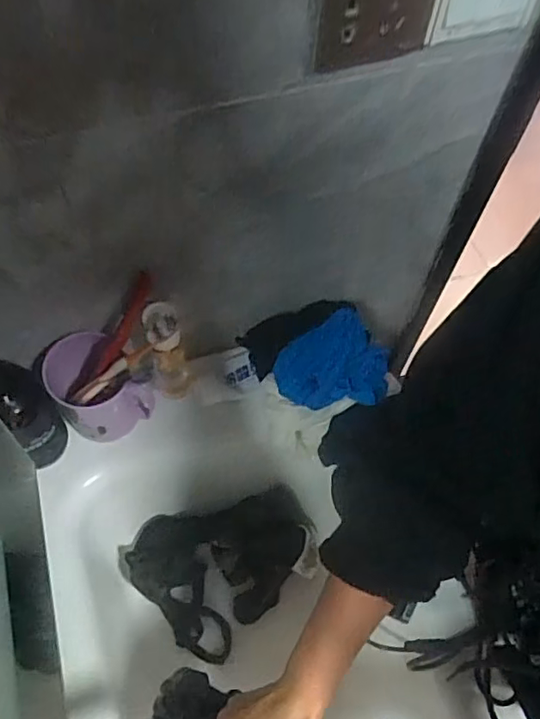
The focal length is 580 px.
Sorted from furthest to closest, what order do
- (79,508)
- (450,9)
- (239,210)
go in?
(79,508) → (239,210) → (450,9)

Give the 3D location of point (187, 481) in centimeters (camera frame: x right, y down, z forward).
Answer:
(-10.1, 15.2, 67.4)

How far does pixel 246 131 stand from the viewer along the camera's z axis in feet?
1.643

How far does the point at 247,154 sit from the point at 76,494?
0.391m

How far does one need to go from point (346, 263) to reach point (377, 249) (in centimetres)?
3.5

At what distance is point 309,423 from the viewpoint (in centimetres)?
63.6

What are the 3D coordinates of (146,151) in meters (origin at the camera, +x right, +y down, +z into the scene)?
(-0.098, -0.154, 0.494)

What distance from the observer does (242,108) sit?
0.479 metres

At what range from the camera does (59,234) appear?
0.548m

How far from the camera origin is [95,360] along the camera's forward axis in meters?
0.604

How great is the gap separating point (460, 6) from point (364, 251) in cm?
23.4

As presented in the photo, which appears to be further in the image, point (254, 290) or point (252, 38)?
point (254, 290)

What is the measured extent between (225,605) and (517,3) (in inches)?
24.25

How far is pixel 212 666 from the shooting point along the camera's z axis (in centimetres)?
62.5

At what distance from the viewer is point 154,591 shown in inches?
24.95

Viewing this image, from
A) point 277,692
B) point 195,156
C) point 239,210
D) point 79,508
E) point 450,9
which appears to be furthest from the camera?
point 79,508

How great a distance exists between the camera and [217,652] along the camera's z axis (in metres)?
0.631

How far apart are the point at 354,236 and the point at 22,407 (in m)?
0.375

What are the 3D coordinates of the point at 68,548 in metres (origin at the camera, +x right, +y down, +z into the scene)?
(-0.236, 0.223, 0.632)

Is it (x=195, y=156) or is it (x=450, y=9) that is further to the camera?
(x=195, y=156)

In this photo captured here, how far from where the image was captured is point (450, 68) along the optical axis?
508 mm

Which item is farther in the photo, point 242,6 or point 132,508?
point 132,508

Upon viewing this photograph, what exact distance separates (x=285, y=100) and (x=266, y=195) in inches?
3.75
